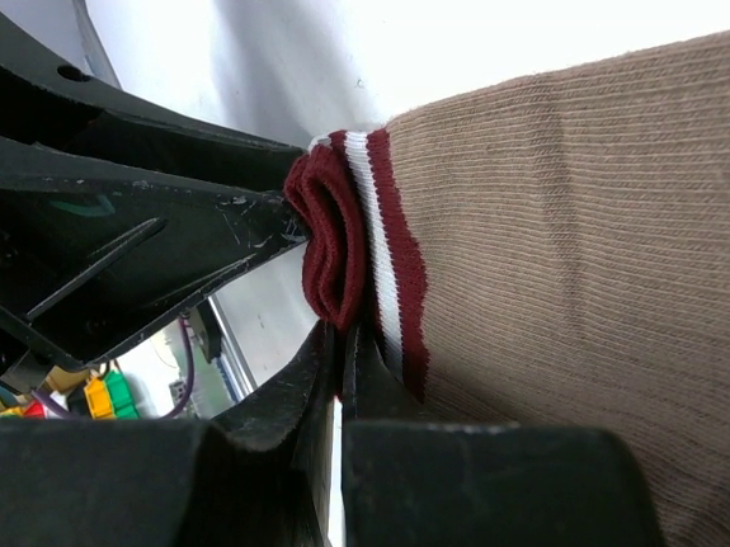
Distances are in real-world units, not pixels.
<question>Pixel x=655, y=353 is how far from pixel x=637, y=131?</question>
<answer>3.2 cm</answer>
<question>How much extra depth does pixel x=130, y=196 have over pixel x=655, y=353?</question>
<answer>4.8 cm</answer>
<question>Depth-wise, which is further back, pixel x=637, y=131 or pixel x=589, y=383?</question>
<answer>Pixel x=589, y=383</answer>
